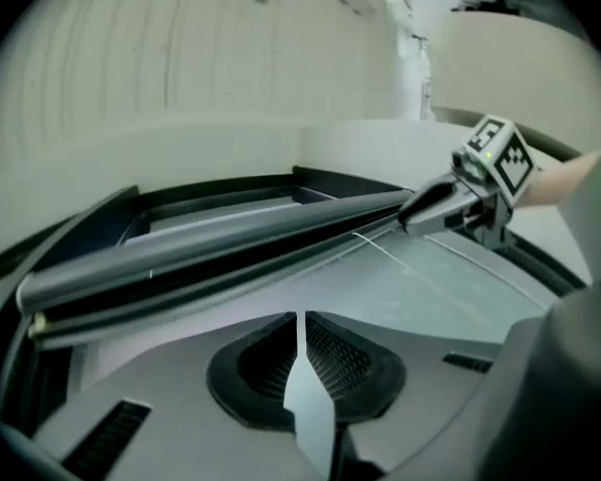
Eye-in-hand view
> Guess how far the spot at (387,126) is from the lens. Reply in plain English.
The distance between the lens and the spot at (387,126) is 474 millimeters.
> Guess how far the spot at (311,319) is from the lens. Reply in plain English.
The distance between the lens and the spot at (311,319) is 95 millimeters.
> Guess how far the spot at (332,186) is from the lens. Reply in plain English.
The distance between the lens and the spot at (332,186) is 753 millimeters.
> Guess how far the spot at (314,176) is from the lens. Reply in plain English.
The distance between the lens and the spot at (314,176) is 839 millimeters.
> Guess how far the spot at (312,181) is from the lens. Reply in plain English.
The distance between the lens and the spot at (312,181) is 858 millimeters.
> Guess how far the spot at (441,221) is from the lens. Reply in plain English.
The distance between the lens and the spot at (441,221) is 155 millimeters.
